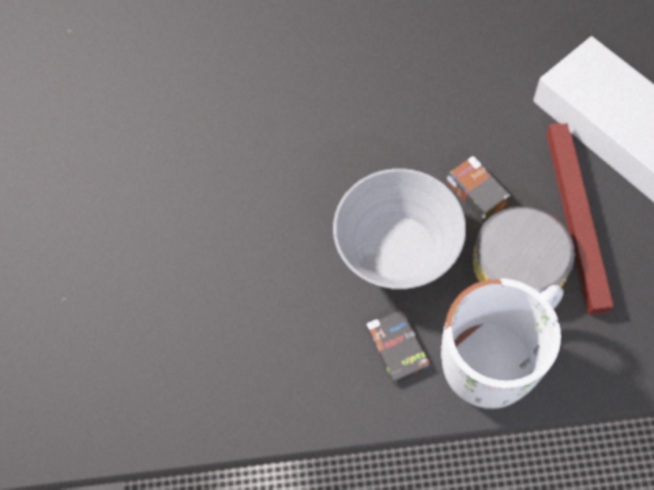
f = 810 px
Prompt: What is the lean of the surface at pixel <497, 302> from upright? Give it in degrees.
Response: 2

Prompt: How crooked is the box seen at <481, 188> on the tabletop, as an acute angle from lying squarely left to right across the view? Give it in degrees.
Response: 54

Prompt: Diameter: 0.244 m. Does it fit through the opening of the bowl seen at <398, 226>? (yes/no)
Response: No.

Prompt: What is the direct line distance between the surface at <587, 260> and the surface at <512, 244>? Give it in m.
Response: 0.070

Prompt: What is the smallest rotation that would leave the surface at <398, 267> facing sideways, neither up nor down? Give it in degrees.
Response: 90

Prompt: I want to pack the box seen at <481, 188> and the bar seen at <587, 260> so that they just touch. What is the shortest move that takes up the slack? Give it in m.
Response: 0.051

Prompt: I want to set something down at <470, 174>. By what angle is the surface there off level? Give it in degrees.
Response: 0

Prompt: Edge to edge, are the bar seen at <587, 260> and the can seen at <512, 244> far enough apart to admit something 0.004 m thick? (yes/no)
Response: Yes.

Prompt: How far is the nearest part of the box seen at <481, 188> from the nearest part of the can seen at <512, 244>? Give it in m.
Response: 0.009

